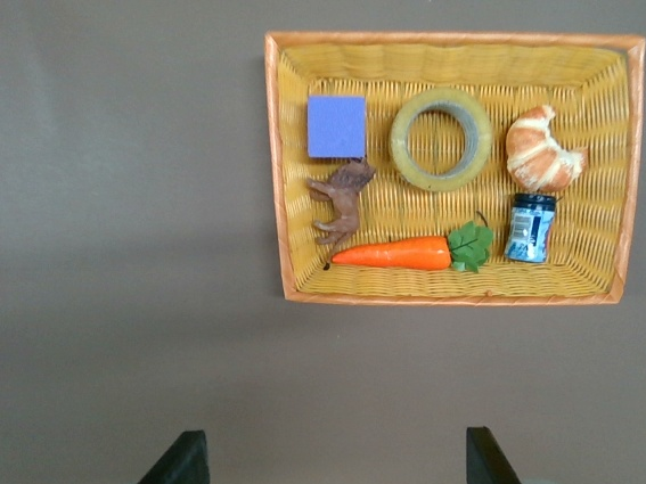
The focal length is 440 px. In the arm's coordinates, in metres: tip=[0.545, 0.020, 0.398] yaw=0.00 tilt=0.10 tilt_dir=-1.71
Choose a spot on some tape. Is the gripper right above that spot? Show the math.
Tape: at (451, 101)
Where the gripper would land: (358, 258)
Offset right in the picture: about 0.102 m
Offset up in the picture: about 0.172 m
Picture right, in the arm's axes = (cos(yaw), sin(yaw)) = (cos(0.00), sin(0.00)) = (1.000, 0.000)
Picture up, in the arm's axes = (-sin(yaw), cos(yaw)) = (0.000, 1.000)
Move = offset right * picture right + offset up * picture up = 0.102 * (1.000, 0.000) + 0.172 * (0.000, 1.000) = (0.102, 0.172) m
New position = tip + move = (0.545, 0.020) + (0.102, 0.172) = (0.647, 0.192) m
Length of the move = sqrt(0.102^2 + 0.172^2) = 0.200 m
Lined up (within 0.02 m)? 0.200 >= 0.02, so no
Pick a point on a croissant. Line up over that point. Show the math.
Croissant: at (540, 165)
Where the gripper would land: (358, 258)
Offset right in the picture: about 0.202 m
Offset up in the picture: about 0.105 m
Picture right, in the arm's axes = (cos(yaw), sin(yaw)) = (cos(0.00), sin(0.00)) = (1.000, 0.000)
Picture up, in the arm's axes = (-sin(yaw), cos(yaw)) = (0.000, 1.000)
Move = offset right * picture right + offset up * picture up = 0.202 * (1.000, 0.000) + 0.105 * (0.000, 1.000) = (0.202, 0.105) m
New position = tip + move = (0.545, 0.020) + (0.202, 0.105) = (0.747, 0.125) m
Length of the move = sqrt(0.202^2 + 0.105^2) = 0.228 m
Already lined up (within 0.02 m)? 0.228 >= 0.02, so no
